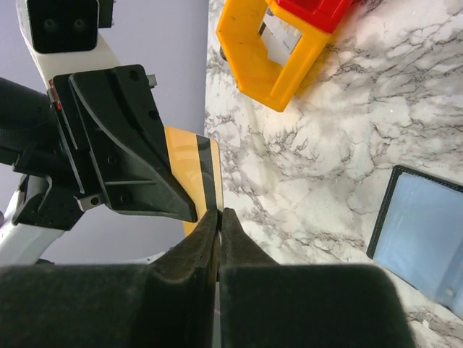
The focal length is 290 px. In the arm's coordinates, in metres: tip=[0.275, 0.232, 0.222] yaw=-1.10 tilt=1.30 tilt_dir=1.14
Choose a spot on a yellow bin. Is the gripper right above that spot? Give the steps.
Yellow bin: at (265, 81)
Spot straight below the gripper: (446, 195)
Offset right in the picture ≈ -0.219 m
Offset up in the picture ≈ 0.151 m
Picture right, in the arm's axes = (cos(yaw), sin(yaw)) = (cos(-1.10), sin(-1.10)) = (0.454, -0.891)
Picture up, in the arm's axes = (-sin(yaw), cos(yaw)) = (0.891, 0.454)
Move = offset right * picture right + offset up * picture up = -0.219 * (0.454, -0.891) + 0.151 * (0.891, 0.454) = (0.035, 0.264) m
Target = tip + move = (0.275, 0.232) + (0.035, 0.264) = (0.310, 0.496) m
Distance to move = sqrt(0.035^2 + 0.264^2) = 0.266 m
Lined up (within 0.02 m)? 0.266 >= 0.02, so no
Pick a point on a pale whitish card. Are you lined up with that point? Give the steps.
Pale whitish card: at (280, 36)
Spot straight below the gripper: (446, 195)
Offset right in the picture ≈ -0.209 m
Offset up in the picture ≈ 0.215 m
Picture right, in the arm's axes = (cos(yaw), sin(yaw)) = (cos(-1.10), sin(-1.10)) = (0.454, -0.891)
Picture up, in the arm's axes = (-sin(yaw), cos(yaw)) = (0.891, 0.454)
Move = offset right * picture right + offset up * picture up = -0.209 * (0.454, -0.891) + 0.215 * (0.891, 0.454) = (0.097, 0.284) m
Target = tip + move = (0.275, 0.232) + (0.097, 0.284) = (0.372, 0.516) m
Distance to move = sqrt(0.097^2 + 0.284^2) = 0.300 m
Lined up (within 0.02 m)? 0.300 >= 0.02, so no
